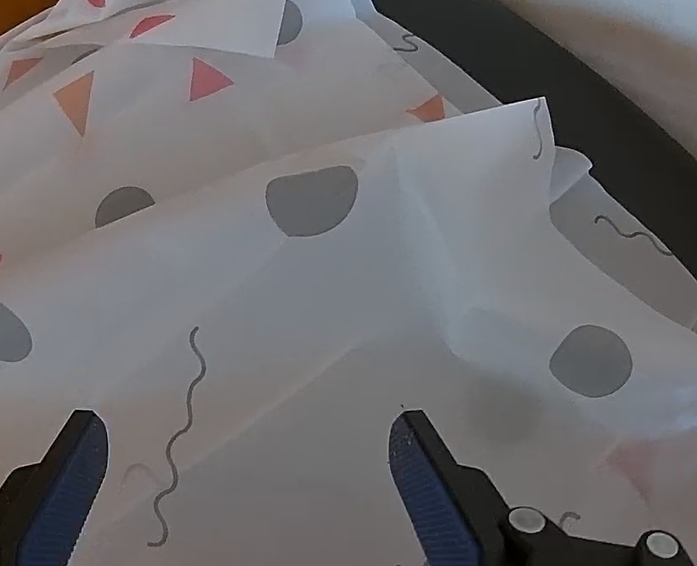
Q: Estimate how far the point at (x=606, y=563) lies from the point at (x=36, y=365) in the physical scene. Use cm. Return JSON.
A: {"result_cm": 20.0}
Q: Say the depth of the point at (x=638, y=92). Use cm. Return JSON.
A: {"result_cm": 27.3}
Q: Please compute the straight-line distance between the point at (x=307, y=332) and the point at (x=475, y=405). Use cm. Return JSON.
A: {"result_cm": 6.8}
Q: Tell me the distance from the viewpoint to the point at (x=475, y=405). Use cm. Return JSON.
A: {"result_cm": 18.0}
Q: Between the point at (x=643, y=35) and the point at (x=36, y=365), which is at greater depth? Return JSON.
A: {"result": "point at (x=643, y=35)"}
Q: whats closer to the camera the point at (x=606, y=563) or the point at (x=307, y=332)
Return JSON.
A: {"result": "point at (x=606, y=563)"}
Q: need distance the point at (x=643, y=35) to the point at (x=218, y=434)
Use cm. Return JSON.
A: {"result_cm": 31.5}
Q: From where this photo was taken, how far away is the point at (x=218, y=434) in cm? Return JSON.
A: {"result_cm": 17.4}
